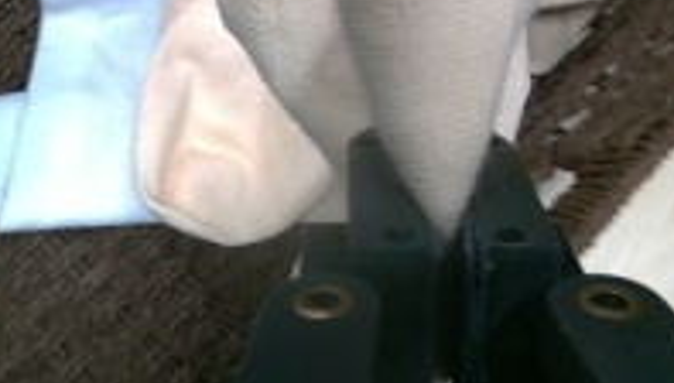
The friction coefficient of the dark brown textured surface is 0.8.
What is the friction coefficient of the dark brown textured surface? The friction coefficient of the dark brown textured surface is 0.8.
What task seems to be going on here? The gripper seems to be picking up or moving a piece of fabric.
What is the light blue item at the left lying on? It is lying on a dark brown textured surface.
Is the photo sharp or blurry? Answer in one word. Blurry
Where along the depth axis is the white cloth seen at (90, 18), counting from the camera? roughly 26.4 centimeters
